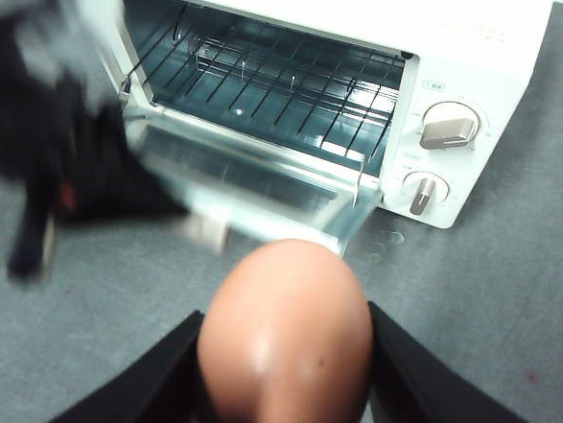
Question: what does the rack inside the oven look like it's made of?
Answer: metal wire

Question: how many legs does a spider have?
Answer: A spider has eight legs.

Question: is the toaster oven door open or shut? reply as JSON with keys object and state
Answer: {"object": "toaster oven door", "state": "open"}

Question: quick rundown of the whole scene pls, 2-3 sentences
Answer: A white toaster oven sits on a dark grey surface with its door open, showing a wire rack inside. In the foreground the gripper is holding a smooth orange-brown egg-shaped object. A blurry black object, maybe part of another robot arm, is on the left.

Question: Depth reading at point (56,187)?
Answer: Close to 10.2 in.

